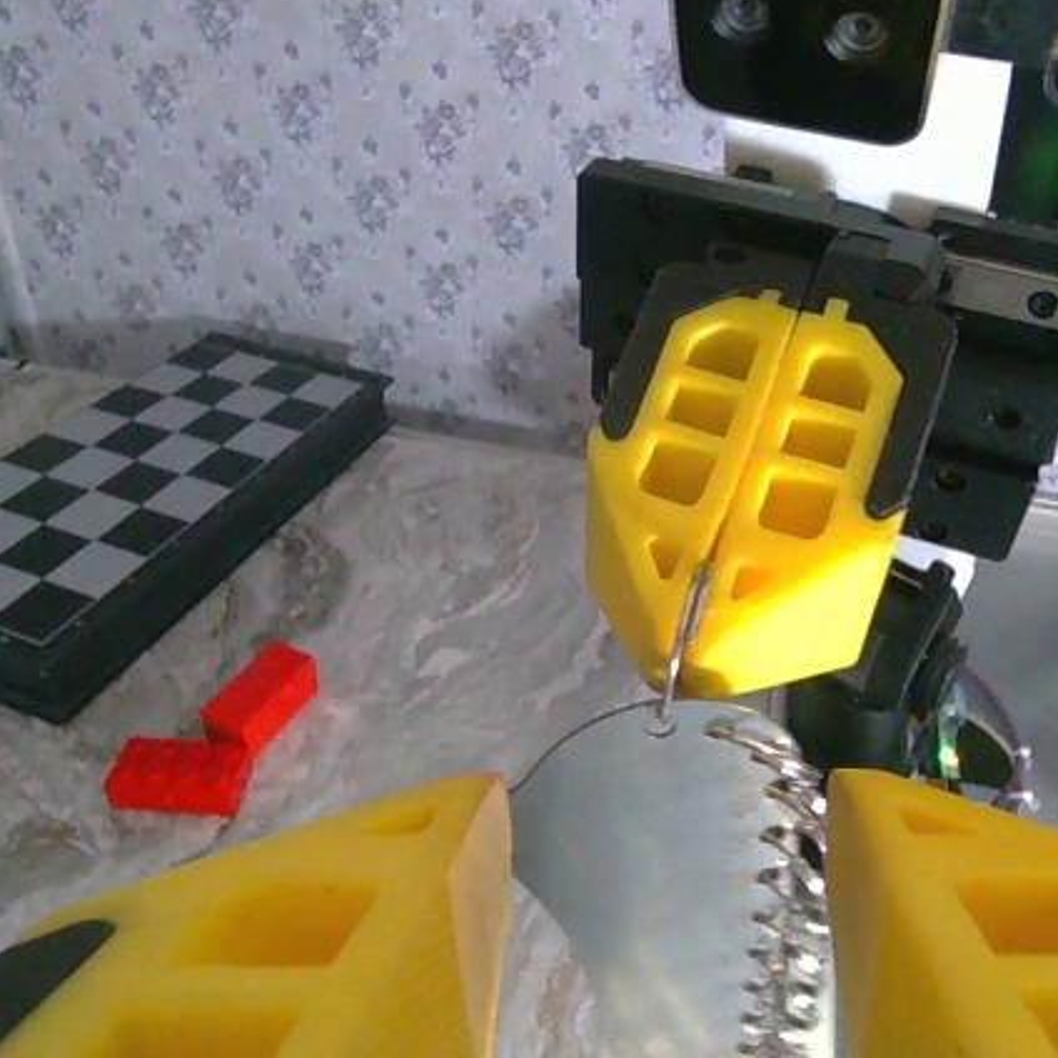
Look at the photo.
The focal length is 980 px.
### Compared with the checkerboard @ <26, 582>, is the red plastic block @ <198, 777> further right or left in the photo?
right

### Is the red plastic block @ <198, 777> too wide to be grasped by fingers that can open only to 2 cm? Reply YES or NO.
YES

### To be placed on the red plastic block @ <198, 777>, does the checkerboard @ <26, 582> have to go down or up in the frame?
down

